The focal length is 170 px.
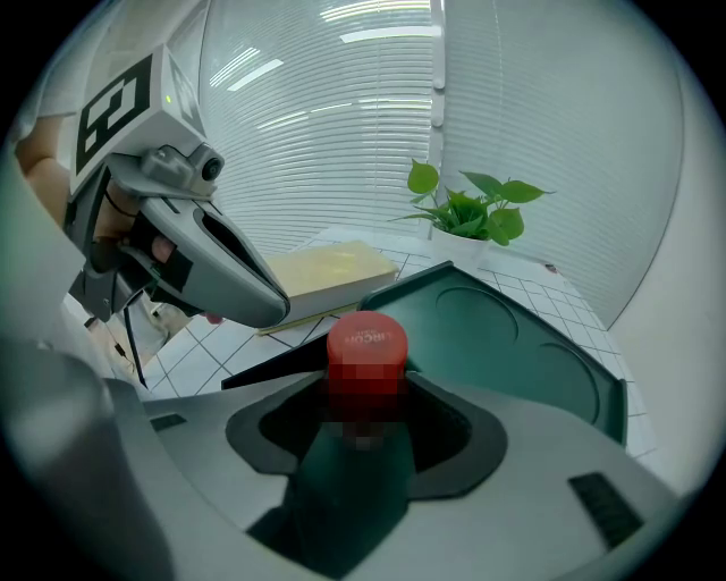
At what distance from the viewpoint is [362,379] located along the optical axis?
0.270 feet

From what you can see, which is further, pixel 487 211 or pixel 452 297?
pixel 487 211

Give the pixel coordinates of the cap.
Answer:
[366, 344]

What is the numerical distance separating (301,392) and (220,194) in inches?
43.65

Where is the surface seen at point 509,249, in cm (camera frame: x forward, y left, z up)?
(43.5, -45.6, 13.1)

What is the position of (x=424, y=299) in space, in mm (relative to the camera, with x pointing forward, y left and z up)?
(162, -59, -8)

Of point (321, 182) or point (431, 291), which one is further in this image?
point (321, 182)

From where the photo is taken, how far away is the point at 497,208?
0.211 meters

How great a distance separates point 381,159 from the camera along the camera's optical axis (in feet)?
1.397

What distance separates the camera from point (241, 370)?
16.2 centimetres

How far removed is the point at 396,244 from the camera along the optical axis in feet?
1.483

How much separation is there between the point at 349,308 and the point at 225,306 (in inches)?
7.04

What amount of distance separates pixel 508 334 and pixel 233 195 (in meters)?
1.077

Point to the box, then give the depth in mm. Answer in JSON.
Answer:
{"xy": [511, 342], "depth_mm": 117}

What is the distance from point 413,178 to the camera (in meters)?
0.238

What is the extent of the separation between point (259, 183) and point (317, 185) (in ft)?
0.980

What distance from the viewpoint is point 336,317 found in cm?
23.7

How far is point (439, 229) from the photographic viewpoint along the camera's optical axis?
0.252 meters

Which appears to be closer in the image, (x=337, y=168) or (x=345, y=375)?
(x=345, y=375)
